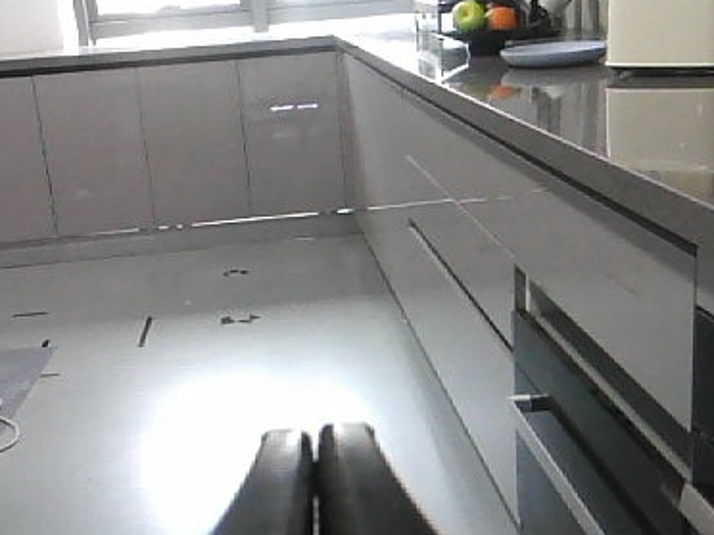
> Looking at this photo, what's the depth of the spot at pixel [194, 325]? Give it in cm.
around 264 centimeters
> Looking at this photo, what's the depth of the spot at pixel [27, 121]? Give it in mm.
around 3707 millimeters
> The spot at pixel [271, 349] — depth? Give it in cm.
around 243 centimeters
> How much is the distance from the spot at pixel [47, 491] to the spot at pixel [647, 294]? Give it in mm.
around 1575 millimeters
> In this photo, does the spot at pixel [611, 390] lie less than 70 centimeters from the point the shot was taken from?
no
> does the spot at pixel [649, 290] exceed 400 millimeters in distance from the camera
yes
